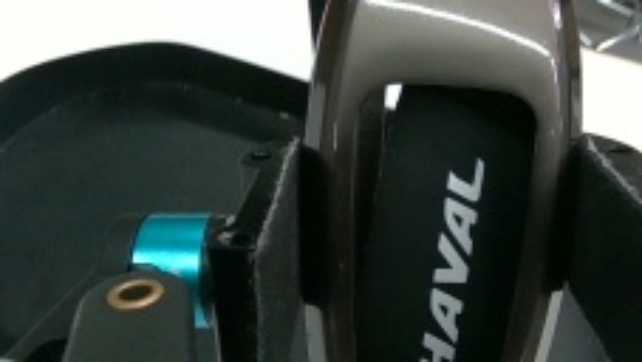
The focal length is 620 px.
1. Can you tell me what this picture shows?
A gripper with dark fingers holds a glossy grey-brown and black item marked HAVAL, with a black tray-like surface and a bright white area behind it.
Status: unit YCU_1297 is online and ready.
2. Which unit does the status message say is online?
The status message says unit YCU_1297 is online.
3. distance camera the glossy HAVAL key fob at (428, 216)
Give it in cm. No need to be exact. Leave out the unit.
9
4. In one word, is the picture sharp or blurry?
Blurry
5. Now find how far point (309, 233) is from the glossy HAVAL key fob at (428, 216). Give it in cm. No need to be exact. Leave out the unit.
2
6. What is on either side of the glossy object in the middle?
A dark gripper finger is pressed against each side of it.
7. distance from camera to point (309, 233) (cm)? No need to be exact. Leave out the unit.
10
